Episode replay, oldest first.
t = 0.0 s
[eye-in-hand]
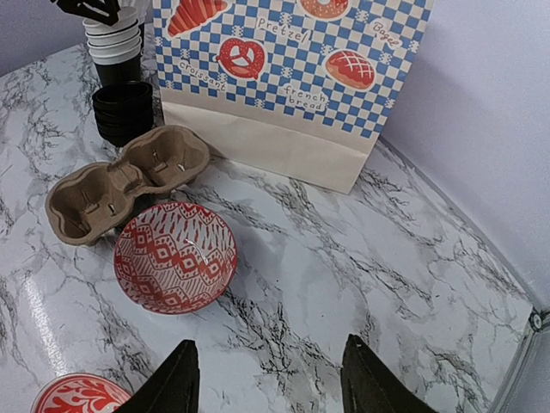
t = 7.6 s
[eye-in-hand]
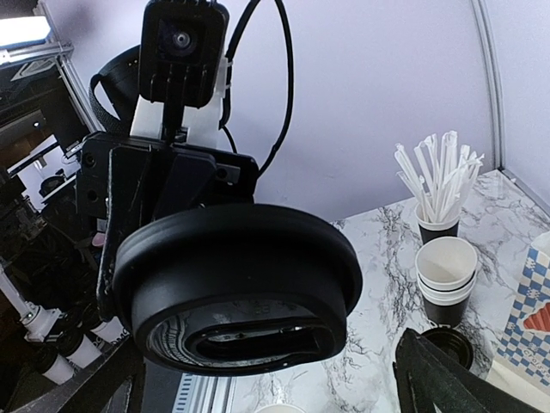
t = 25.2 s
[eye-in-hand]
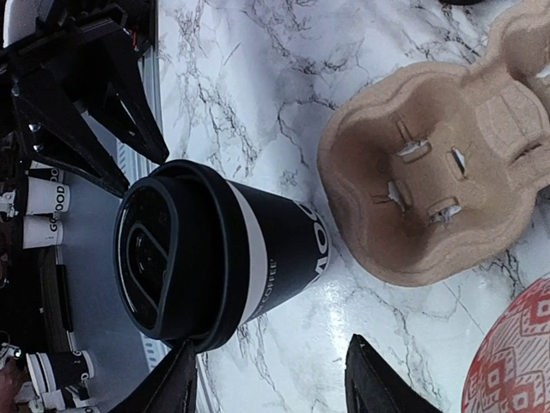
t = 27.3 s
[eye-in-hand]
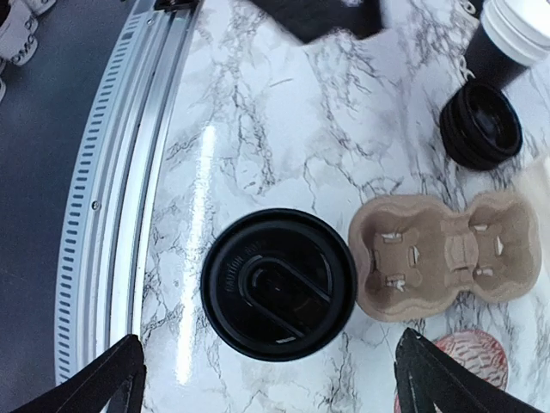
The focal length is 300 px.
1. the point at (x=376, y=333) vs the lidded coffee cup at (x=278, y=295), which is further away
the point at (x=376, y=333)
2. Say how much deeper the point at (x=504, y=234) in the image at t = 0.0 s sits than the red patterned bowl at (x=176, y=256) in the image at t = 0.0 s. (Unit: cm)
~9.1 centimeters
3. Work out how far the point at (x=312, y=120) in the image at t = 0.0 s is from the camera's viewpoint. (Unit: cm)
~33.4 centimeters
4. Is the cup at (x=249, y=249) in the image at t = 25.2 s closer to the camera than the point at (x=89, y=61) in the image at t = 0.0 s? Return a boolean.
true
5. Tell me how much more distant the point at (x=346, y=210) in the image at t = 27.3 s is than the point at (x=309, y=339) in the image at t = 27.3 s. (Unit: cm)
~13.5 centimeters
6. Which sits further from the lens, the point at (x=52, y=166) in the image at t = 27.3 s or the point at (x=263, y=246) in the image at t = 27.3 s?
the point at (x=52, y=166) in the image at t = 27.3 s
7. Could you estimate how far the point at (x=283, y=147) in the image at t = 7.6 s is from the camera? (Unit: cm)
~73.4 centimeters
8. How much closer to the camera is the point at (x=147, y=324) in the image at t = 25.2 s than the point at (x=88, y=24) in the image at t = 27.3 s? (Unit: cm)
26.6 centimeters
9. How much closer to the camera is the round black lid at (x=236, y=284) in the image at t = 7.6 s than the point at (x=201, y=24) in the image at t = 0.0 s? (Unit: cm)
19.9 centimeters
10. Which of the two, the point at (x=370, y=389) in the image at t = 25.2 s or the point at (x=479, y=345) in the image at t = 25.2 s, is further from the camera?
the point at (x=479, y=345) in the image at t = 25.2 s
